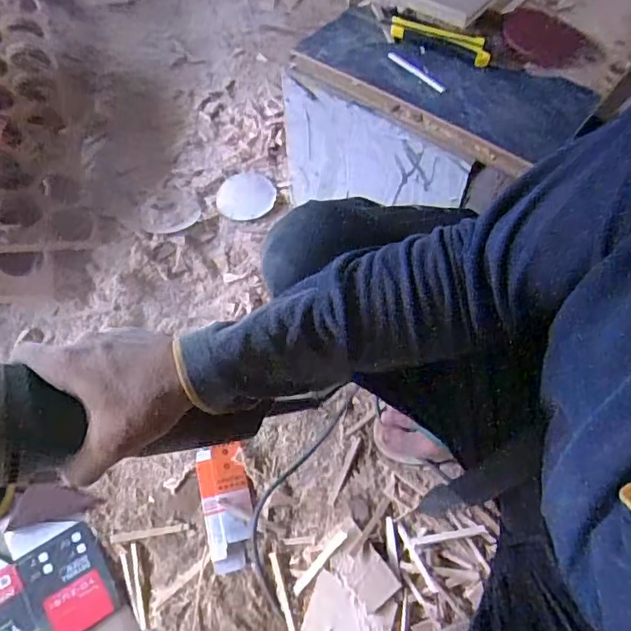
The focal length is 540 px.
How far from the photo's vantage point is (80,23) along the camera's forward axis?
1.055 m

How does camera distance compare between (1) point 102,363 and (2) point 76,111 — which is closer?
(1) point 102,363

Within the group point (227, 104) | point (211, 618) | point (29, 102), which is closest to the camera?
point (211, 618)

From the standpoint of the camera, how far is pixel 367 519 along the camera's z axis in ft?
2.174

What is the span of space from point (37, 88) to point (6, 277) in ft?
1.222

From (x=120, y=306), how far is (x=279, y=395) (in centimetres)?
45.7

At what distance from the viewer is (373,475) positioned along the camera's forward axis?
69.5 centimetres

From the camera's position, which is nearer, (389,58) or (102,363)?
(102,363)

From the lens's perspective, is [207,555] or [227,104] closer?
[207,555]

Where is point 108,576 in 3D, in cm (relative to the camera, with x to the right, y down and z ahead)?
(-24.1, 30.4, 63.7)

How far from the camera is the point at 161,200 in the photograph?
873mm

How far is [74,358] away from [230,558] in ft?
1.303

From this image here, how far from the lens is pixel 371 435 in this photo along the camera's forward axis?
2.356 ft

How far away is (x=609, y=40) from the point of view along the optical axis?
0.669m

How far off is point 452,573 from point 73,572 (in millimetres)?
442

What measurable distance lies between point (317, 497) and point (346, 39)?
1.884ft

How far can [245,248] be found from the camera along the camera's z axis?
32.78 inches

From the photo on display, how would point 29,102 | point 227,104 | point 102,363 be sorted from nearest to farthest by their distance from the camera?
point 102,363
point 29,102
point 227,104

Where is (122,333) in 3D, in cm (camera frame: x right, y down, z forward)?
(-13.4, 1.2, 37.8)

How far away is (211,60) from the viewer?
104.4 centimetres

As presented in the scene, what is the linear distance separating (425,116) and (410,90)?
0.043m

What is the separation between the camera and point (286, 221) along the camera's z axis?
446mm

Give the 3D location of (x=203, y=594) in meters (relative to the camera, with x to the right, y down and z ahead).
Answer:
(-0.130, 0.323, 0.632)
